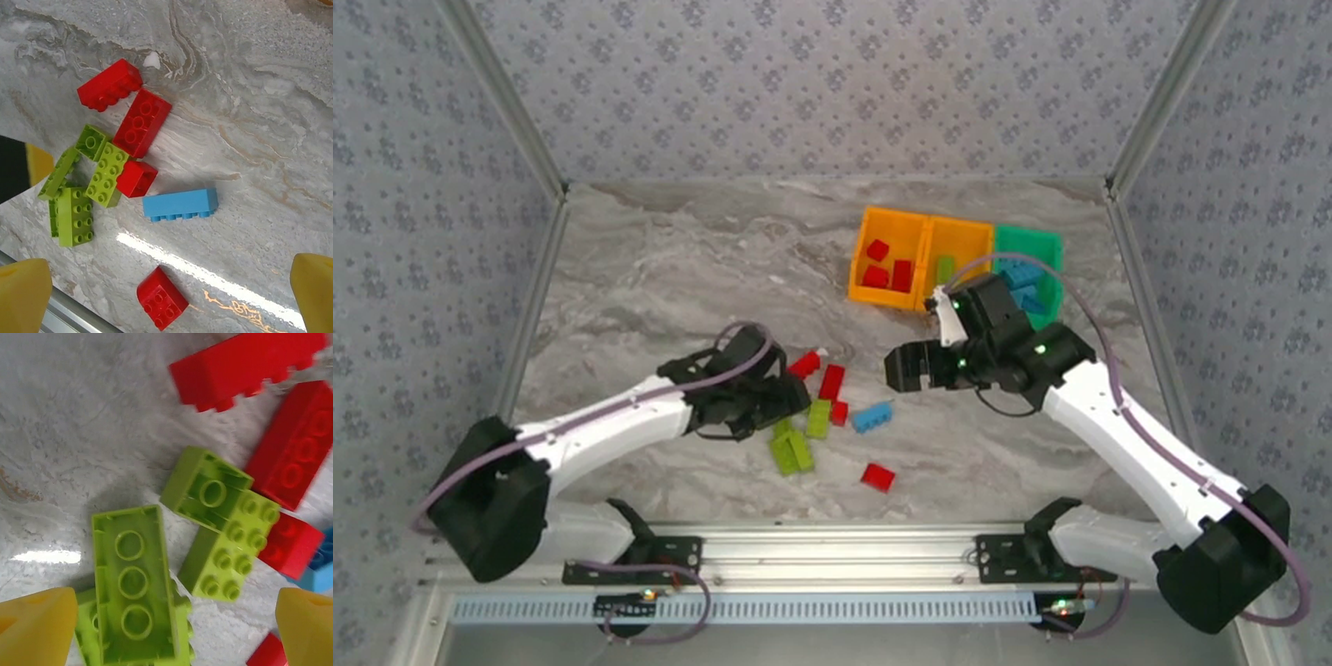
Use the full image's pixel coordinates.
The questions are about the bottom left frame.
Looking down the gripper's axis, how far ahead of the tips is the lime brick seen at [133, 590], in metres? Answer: The lime brick seen at [133, 590]: 0.020 m.
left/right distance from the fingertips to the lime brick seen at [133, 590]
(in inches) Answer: Probably 0.7 in to the left.
